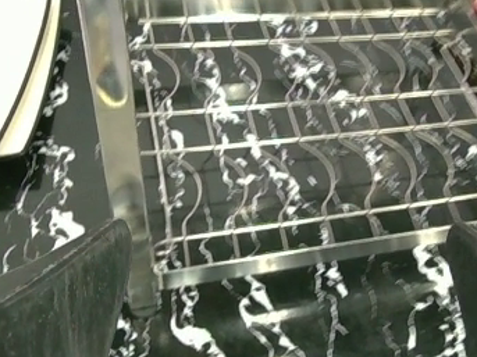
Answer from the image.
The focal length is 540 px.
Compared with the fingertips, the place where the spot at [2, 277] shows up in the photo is lower.
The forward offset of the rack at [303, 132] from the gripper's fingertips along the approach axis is 30 cm.
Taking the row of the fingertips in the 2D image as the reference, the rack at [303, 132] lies above it.
